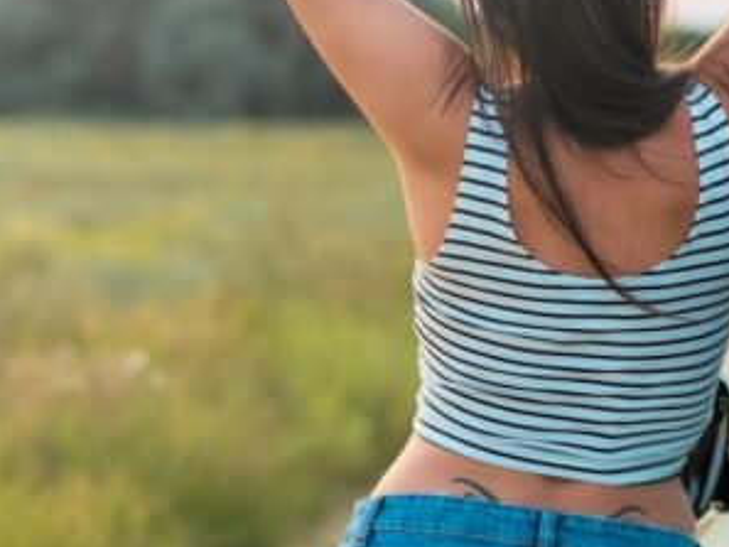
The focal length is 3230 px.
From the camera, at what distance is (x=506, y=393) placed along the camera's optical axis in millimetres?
3575

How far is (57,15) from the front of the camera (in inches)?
2751

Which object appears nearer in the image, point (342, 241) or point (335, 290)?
point (335, 290)

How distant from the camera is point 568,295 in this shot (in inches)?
140

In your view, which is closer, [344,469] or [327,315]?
[344,469]

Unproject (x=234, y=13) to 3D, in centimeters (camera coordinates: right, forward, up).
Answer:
(-281, 6960, 561)

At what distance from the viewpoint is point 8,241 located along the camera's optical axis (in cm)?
2818

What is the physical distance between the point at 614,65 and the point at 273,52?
64655mm

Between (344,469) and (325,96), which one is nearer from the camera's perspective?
(344,469)

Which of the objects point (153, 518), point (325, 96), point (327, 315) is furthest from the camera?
point (325, 96)

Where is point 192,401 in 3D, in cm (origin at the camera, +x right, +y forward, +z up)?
(-75, 1408, -56)

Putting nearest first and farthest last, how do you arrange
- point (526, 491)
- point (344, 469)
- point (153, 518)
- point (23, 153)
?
point (526, 491) → point (153, 518) → point (344, 469) → point (23, 153)

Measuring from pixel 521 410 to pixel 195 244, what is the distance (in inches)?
982

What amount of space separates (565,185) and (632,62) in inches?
6.2

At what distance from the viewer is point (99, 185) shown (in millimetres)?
38262

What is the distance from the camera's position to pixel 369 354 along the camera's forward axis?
674 inches

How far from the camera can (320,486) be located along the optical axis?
1391 centimetres

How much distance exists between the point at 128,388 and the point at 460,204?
10.4m

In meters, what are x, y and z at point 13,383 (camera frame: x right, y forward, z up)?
(-1.53, 14.07, -0.48)

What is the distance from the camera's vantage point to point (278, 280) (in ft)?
73.1

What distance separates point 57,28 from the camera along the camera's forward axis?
6938 cm

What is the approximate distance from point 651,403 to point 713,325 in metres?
0.13

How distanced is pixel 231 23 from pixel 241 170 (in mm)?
28125
